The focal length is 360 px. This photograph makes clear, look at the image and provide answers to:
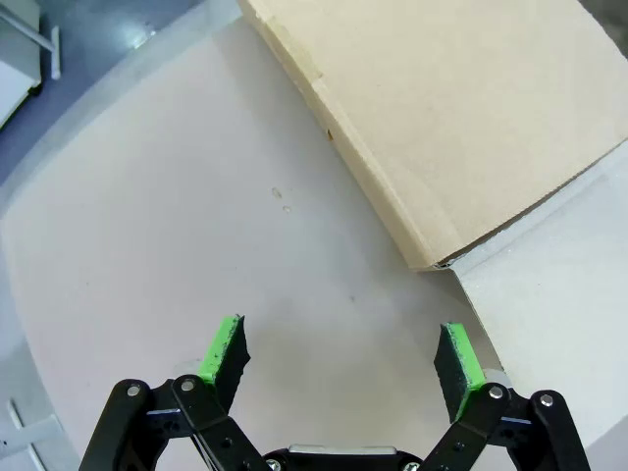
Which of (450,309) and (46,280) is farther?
(46,280)

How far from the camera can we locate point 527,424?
3.38 inches

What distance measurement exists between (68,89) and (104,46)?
29.2 centimetres

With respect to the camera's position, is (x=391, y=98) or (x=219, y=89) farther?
(x=219, y=89)

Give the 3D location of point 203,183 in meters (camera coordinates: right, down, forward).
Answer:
(-0.085, -0.044, 0.265)

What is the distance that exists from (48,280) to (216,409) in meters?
0.31

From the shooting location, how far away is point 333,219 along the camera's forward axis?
24.6 centimetres

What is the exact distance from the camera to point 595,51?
126 millimetres

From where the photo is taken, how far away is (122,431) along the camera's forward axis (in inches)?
3.08

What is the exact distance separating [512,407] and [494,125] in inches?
4.04

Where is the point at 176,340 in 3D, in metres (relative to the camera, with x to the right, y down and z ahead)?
(-0.108, 0.078, 0.257)

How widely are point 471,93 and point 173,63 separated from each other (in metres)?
0.27

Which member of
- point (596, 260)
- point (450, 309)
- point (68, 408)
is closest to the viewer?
point (596, 260)

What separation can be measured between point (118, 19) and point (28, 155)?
0.86 metres

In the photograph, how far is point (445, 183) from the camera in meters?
0.13

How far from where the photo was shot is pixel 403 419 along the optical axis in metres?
0.22

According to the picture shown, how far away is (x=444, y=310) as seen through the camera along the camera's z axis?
0.746ft

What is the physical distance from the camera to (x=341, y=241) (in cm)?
24.3

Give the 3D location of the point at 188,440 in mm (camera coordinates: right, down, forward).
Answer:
(-103, 163, 248)

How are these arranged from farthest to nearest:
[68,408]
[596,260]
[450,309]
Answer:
1. [68,408]
2. [450,309]
3. [596,260]

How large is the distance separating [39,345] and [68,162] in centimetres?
19.4

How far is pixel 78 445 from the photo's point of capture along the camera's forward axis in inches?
10.49
